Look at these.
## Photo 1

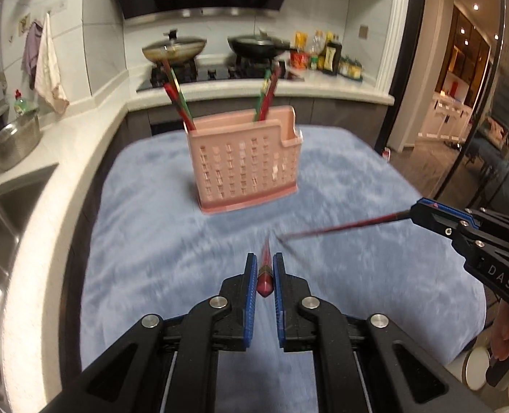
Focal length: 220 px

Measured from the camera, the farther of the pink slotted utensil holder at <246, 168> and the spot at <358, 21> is the spot at <358, 21>.
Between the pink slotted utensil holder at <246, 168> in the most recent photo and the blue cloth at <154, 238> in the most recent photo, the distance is 186 mm.
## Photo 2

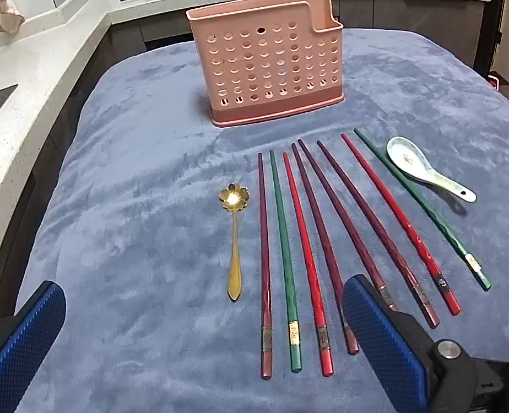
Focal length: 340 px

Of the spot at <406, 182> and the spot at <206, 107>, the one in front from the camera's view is the spot at <406, 182>.
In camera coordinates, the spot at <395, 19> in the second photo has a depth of 922 mm.
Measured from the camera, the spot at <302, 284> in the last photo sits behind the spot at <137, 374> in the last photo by 49 mm.
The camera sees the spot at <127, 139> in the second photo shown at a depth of 433 mm.
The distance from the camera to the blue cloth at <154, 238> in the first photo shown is 335 mm.
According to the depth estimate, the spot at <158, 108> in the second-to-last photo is 753 mm from the camera.
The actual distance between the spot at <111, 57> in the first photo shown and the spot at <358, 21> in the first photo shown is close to 1501 mm.
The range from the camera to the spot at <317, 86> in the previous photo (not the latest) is 884 mm.
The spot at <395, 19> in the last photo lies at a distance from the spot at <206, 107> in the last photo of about 849 mm.
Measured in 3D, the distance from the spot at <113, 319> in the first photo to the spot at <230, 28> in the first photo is 1445 mm.
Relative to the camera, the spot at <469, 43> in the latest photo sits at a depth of 1008 mm.
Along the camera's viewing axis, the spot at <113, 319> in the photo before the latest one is 229 mm out.
